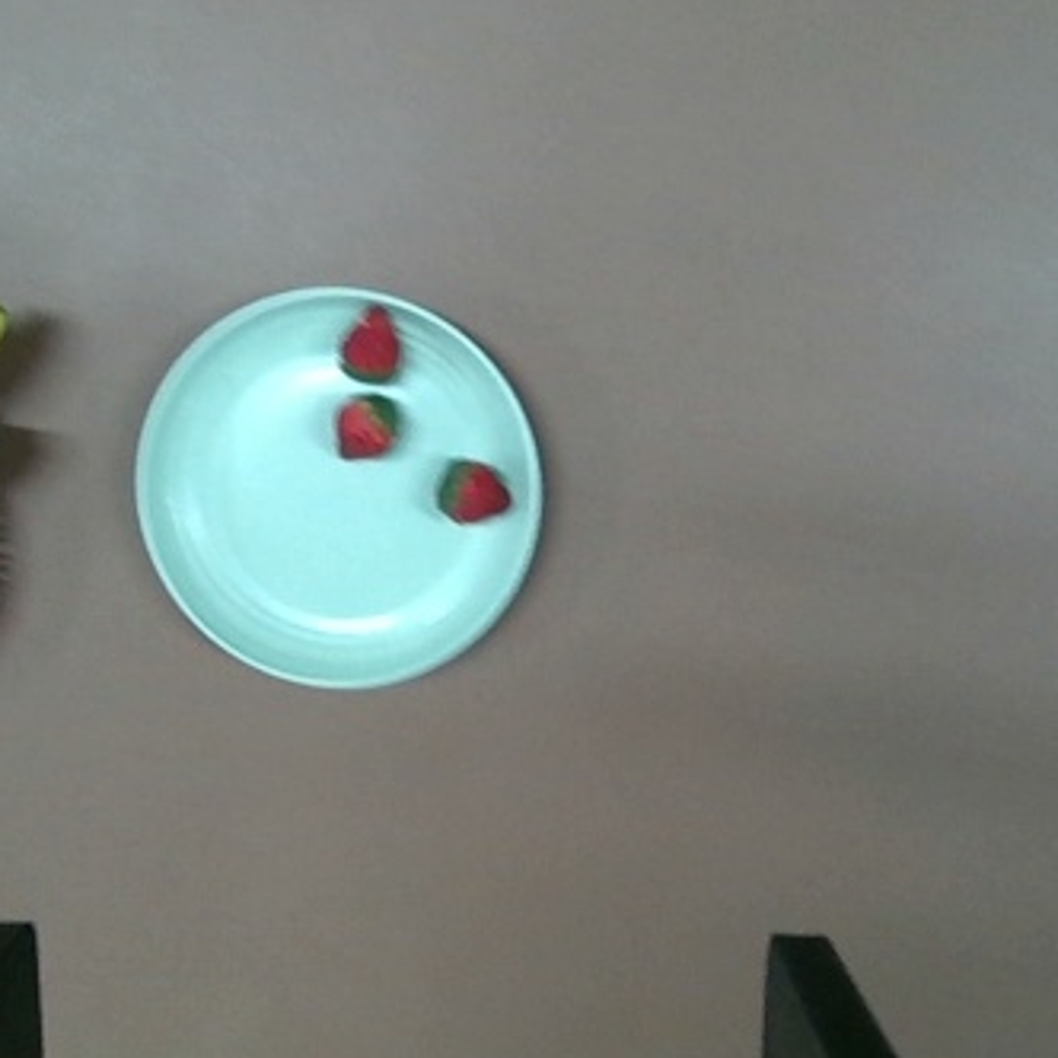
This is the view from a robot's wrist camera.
How far from the plate at (291, 552) is the berries at (374, 348)?
about 11.8 cm

Tell me if the plate would slide into a 42 cm opening without touching the sides. (yes/no)
yes

